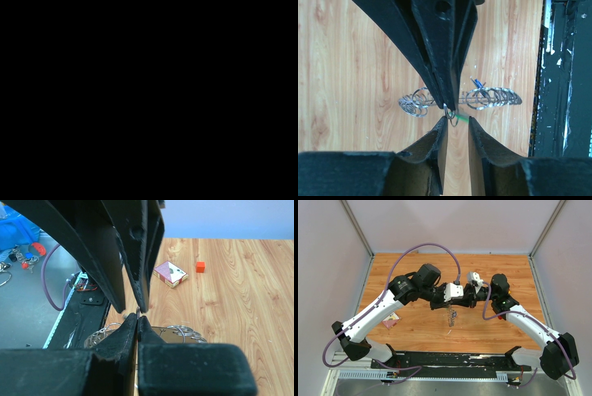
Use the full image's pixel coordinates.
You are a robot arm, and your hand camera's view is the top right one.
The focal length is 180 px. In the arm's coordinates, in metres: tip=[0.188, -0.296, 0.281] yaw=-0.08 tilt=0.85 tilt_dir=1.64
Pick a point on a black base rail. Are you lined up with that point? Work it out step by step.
Black base rail: at (565, 81)
Going straight down, the gripper lands at: (477, 101)
Gap right in the image ≈ 0.194 m
Gap up in the image ≈ 0.047 m
Image right, in the arm's axes = (cos(yaw), sin(yaw)) = (cos(-0.08), sin(-0.08)) = (0.997, -0.080)
Image up, in the arm's axes = (-sin(yaw), cos(yaw)) = (0.080, 0.997)
Move = gap right × image right + gap up × image up = 0.194 × (0.997, -0.080) + 0.047 × (0.080, 0.997) = (0.197, 0.031) m
New position = tip + move = (0.188, -0.296) + (0.197, 0.031) = (0.385, -0.265) m
Distance to move = √(0.197² + 0.031²) = 0.199 m
Lined up (within 0.02 m)? 0.199 ≥ 0.02, so no
